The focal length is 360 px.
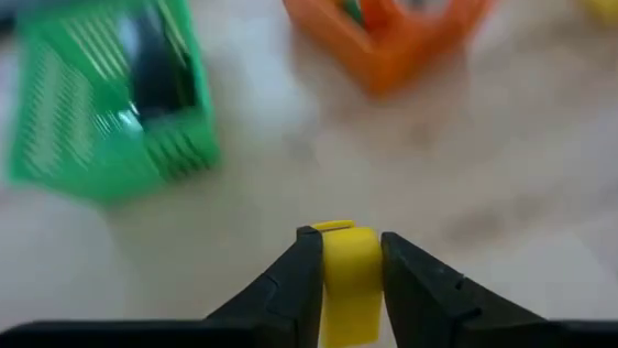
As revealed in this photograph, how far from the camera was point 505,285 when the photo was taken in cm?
17.6

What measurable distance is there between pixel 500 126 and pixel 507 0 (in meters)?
0.124

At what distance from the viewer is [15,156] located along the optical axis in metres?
0.205

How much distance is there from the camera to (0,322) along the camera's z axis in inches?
8.09

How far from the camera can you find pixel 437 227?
0.645 feet

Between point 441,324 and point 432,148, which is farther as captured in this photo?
point 432,148

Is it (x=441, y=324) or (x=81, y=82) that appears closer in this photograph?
(x=441, y=324)

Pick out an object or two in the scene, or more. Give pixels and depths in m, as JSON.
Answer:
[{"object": "black stapler", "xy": [158, 72], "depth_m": 0.231}]

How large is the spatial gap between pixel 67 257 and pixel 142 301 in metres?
0.062

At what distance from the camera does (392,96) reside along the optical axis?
0.246 meters

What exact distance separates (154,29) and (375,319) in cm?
24.1

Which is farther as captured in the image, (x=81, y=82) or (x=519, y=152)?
(x=81, y=82)

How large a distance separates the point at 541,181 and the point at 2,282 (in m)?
0.327

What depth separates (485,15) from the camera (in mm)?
269

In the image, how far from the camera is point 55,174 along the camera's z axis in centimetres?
20.9

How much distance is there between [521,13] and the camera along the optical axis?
0.878 ft

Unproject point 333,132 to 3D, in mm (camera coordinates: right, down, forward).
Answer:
(17, -27, 238)

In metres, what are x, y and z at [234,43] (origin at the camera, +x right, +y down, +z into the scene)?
(-0.060, -0.106, 0.293)
